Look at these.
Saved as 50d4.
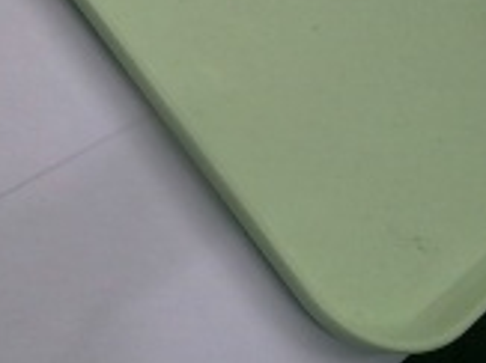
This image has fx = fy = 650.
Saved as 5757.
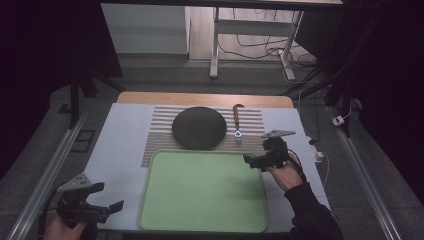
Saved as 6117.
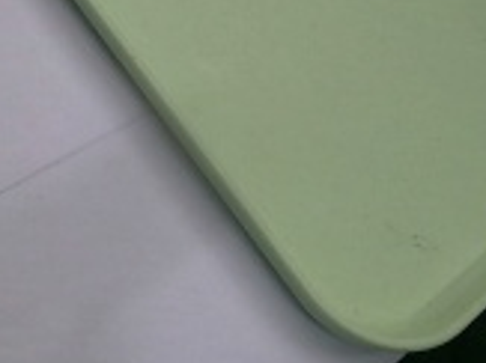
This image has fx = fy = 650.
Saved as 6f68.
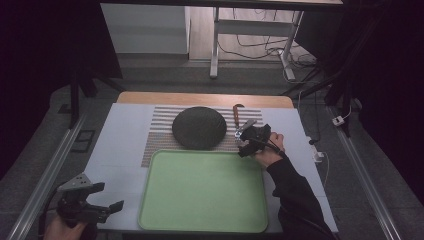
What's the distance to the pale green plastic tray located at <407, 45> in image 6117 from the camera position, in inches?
roughly 10.2 inches

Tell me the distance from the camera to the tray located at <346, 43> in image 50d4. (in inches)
roughly 9.9 inches

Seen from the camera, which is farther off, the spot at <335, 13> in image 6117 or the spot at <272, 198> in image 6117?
the spot at <335, 13> in image 6117

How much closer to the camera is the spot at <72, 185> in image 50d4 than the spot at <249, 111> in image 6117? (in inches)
1.2 inches

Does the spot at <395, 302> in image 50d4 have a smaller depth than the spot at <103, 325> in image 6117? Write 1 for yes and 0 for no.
0

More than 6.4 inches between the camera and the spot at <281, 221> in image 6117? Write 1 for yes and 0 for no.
1

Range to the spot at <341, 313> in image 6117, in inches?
roughly 7.9 inches

